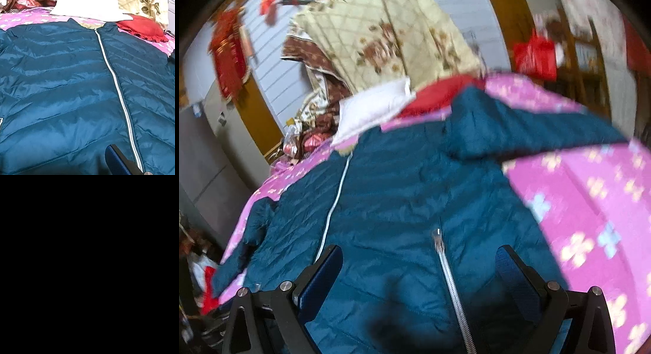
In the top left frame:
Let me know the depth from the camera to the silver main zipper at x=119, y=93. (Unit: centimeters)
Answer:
about 24 centimeters
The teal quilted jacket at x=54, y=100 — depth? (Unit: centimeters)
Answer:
about 18 centimeters
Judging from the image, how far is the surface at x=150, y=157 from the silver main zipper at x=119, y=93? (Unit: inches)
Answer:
about 5 inches
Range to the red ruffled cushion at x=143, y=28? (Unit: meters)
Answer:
about 0.67 meters
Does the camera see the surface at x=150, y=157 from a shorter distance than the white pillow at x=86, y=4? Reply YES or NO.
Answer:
YES
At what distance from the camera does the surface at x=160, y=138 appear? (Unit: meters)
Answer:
about 0.18 meters
